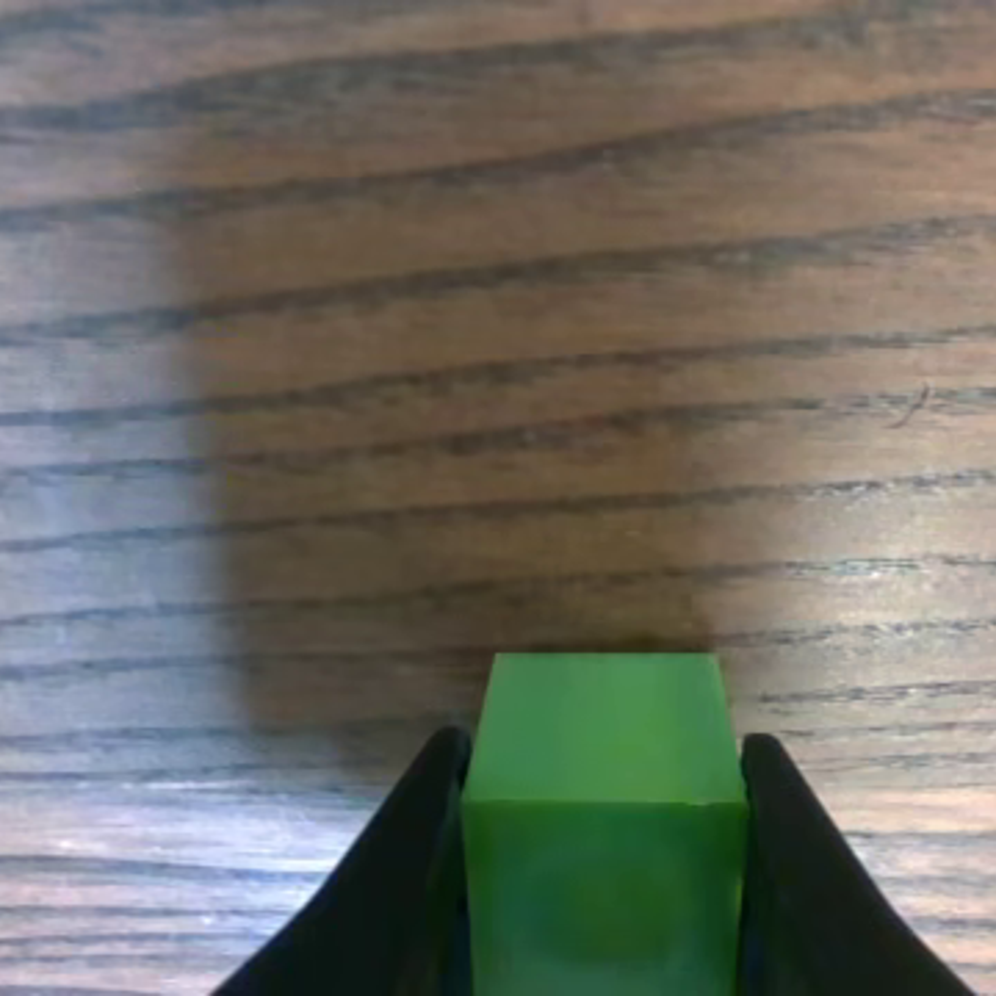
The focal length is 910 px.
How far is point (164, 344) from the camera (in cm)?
9.8
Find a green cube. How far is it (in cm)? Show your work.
Location: (607, 814)
Endpoints: (463, 824), (745, 824)
Span in pixels = 745 - 463 = 282 px
Real span ≈ 2.5 cm
Distance from the camera = focal length × real span / span in pixels = 910 × 2.5 / 282 = 8.1 cm
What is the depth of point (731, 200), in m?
0.10
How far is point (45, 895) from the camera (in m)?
0.12
